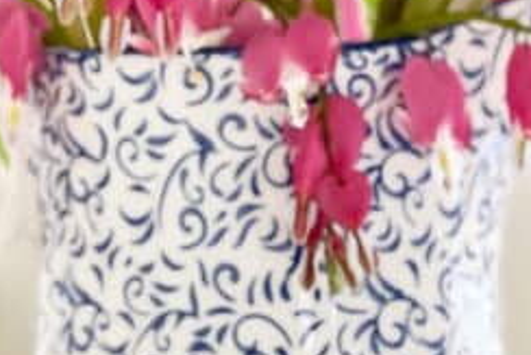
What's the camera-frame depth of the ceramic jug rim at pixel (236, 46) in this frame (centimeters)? 98.9 centimeters.
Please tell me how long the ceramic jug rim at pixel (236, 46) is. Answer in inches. 3.9 inches.
